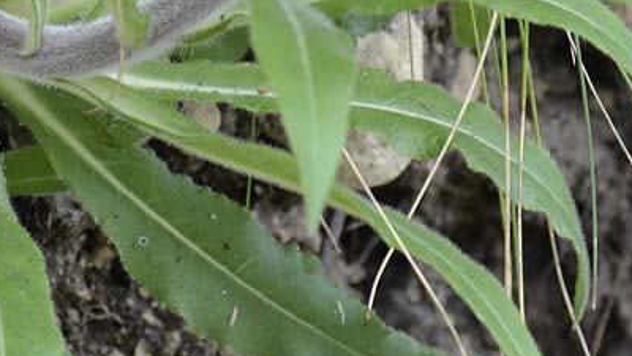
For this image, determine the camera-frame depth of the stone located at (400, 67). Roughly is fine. 692mm
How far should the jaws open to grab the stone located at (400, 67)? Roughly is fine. 21mm
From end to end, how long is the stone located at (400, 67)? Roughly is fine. 55mm
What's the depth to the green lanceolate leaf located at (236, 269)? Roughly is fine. 610mm
